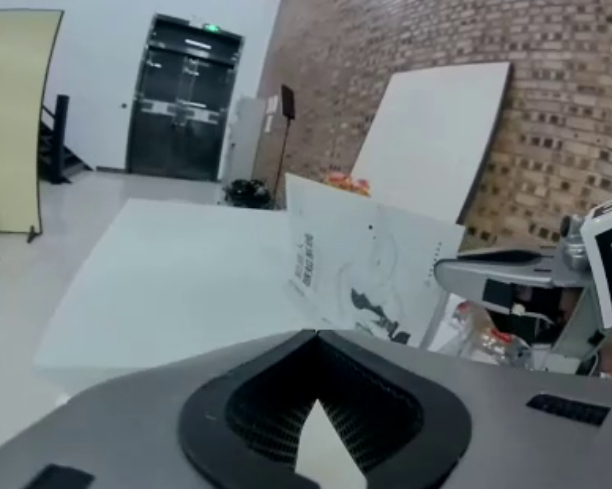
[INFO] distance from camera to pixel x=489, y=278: 0.16m
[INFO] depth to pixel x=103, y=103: 3.23m
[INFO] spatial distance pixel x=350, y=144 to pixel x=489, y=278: 2.11m
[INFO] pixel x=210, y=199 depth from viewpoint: 3.76m
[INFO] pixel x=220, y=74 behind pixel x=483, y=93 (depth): 3.15m
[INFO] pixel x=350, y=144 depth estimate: 2.03m
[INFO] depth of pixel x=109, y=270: 0.32m
